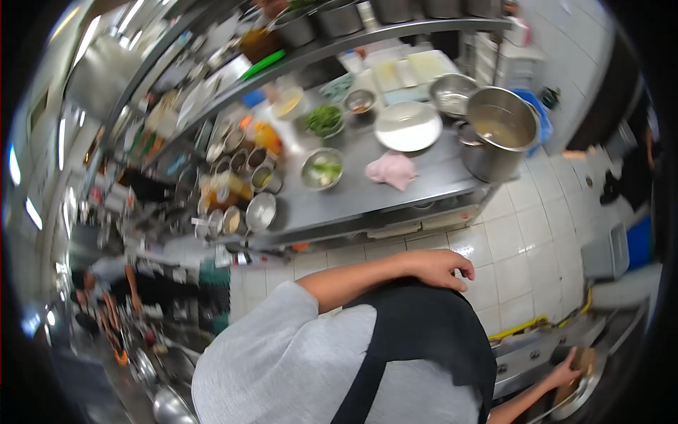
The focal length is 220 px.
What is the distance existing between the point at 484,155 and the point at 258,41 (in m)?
0.76

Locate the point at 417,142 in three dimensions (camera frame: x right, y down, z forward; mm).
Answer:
(291, -235, 728)

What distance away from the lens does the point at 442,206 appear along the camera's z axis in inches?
39.36

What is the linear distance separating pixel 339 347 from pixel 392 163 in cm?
65.4

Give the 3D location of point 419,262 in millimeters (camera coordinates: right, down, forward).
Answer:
(141, 96, 350)

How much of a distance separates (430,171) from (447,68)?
599 mm

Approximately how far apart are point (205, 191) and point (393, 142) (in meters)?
0.83

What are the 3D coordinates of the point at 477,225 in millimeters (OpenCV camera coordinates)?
(990, 128, 1296)

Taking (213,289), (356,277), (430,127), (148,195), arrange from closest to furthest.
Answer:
(356,277) → (430,127) → (148,195) → (213,289)

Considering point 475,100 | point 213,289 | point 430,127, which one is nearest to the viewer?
point 475,100

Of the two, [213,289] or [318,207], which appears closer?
[318,207]

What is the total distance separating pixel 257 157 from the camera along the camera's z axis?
93.6 centimetres

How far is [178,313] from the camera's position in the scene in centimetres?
169.4

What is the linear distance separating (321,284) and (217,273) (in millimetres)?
1985

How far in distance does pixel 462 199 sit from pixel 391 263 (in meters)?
0.82

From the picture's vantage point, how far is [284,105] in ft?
3.01

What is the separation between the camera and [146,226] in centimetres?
179.2

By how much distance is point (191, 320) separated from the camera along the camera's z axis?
1.70m

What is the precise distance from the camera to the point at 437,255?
35.7 cm

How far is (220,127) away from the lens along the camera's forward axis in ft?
3.77

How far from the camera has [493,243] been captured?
118.2 centimetres

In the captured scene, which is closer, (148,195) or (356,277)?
(356,277)
